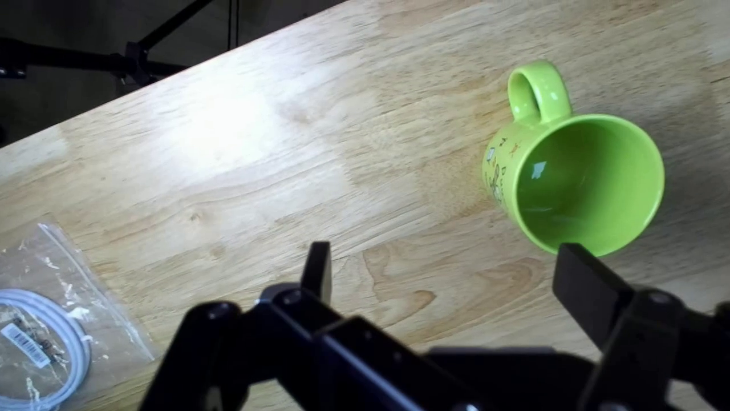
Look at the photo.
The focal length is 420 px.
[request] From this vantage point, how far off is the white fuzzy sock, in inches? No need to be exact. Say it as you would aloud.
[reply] no white fuzzy sock in this image
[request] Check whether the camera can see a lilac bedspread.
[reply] no
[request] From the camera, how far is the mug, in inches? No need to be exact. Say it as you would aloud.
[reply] thirteen inches
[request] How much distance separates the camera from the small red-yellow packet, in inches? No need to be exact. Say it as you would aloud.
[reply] can't see any small red-yellow packet
